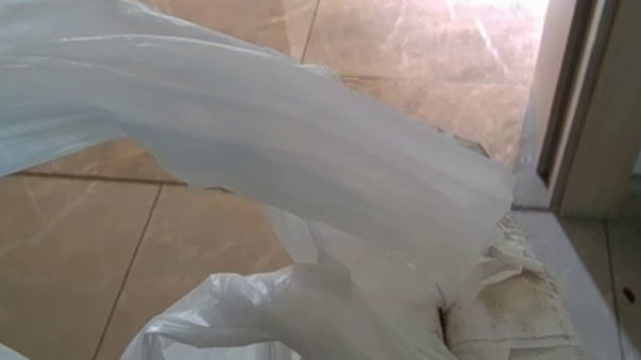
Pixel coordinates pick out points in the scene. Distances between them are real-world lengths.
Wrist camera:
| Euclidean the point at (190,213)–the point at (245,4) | 50 centimeters |
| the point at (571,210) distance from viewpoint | 91 centimeters |
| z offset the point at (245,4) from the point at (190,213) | 33 centimeters |
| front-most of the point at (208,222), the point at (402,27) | the point at (208,222) |
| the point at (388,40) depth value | 119 centimeters |
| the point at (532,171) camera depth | 97 centimeters |
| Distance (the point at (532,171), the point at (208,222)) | 46 centimeters |
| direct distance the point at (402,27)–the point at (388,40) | 5 centimeters |
